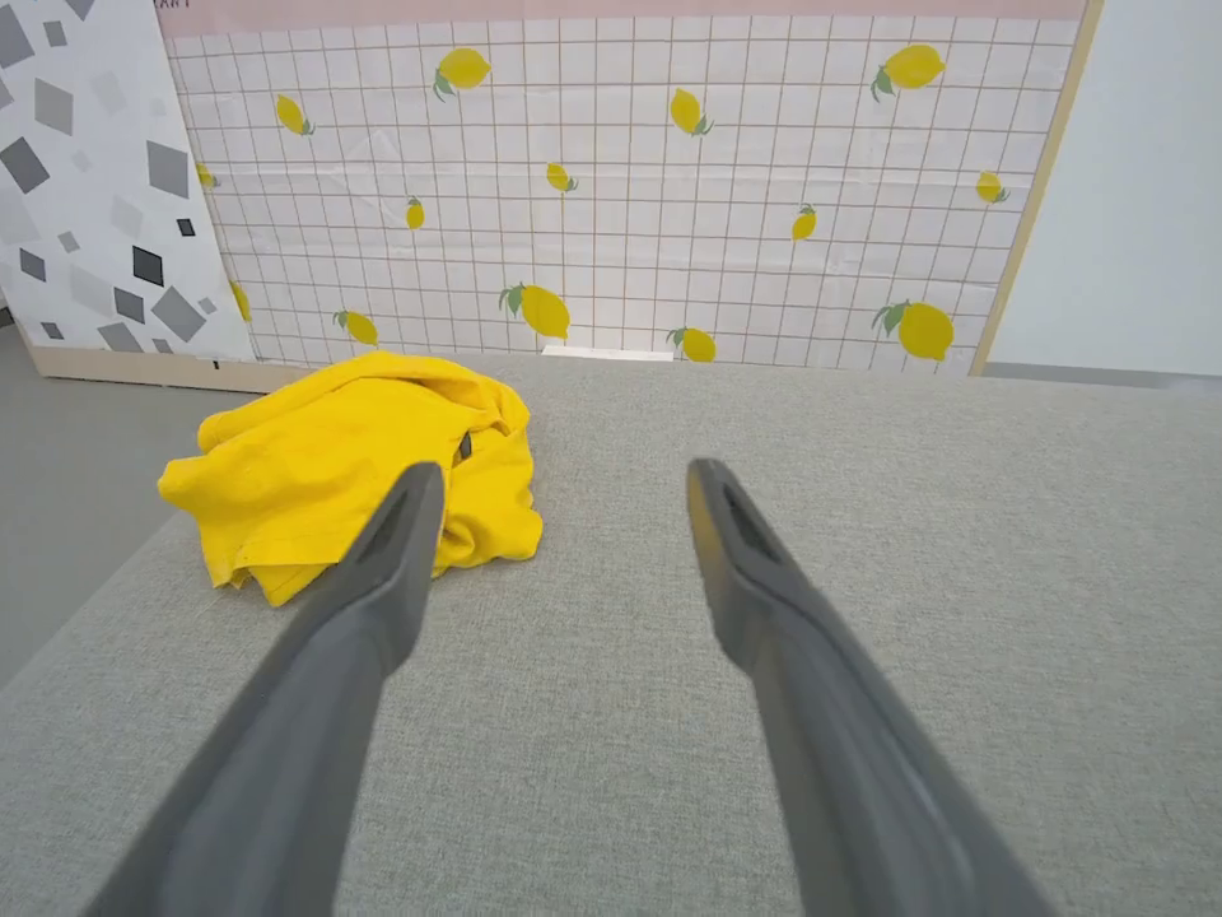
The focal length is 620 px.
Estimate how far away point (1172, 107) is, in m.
0.843
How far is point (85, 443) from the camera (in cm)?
111.4
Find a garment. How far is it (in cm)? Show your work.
Position in the image: (339, 460)
Endpoints: (176, 506), (529, 440)
Apparent span = sqrt((529 - 176)^2 + (506 - 440)^2) = 359 px
Real span: about 17.1 cm
Depth = focal length * real span / apparent span = 620 * 17.1 / 359 = 29.5 cm
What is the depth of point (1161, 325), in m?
1.003
